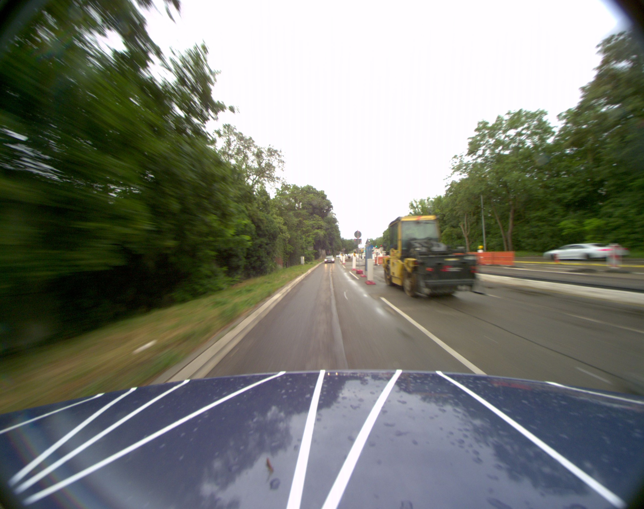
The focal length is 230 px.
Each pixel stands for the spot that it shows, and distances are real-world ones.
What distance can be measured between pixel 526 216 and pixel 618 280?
97.6 ft

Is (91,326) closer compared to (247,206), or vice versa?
(91,326)

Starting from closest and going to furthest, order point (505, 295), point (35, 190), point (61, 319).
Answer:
1. point (35, 190)
2. point (61, 319)
3. point (505, 295)

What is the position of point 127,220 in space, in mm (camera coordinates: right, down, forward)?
(-3498, -654, 4037)

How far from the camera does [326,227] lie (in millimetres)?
62748

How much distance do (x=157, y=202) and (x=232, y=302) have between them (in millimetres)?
3751

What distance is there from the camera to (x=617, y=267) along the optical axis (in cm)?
1054

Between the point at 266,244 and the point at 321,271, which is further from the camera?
the point at 321,271

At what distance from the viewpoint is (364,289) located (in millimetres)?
10255

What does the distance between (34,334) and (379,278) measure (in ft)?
47.1

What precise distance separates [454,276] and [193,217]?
304 inches

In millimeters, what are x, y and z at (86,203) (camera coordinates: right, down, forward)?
(-3408, -774, 3250)

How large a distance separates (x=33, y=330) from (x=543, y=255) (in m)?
37.4

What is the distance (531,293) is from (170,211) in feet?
39.3

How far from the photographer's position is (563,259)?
19.4 meters

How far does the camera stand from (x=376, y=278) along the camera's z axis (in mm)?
14374

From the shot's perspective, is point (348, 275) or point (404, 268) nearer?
point (404, 268)

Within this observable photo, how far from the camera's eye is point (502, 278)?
1177 cm

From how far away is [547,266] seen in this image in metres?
16.0

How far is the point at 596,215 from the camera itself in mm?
23849

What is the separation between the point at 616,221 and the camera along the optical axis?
63.3ft

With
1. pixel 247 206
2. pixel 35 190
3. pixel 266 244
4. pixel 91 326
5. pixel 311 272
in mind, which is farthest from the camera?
pixel 311 272

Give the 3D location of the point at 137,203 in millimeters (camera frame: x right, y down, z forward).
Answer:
(-4354, -1247, 5297)
